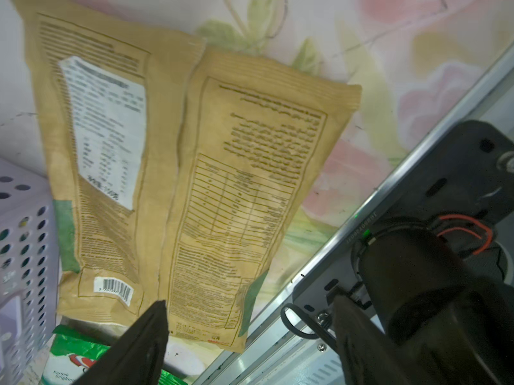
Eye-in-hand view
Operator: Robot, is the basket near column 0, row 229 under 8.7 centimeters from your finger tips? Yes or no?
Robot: No
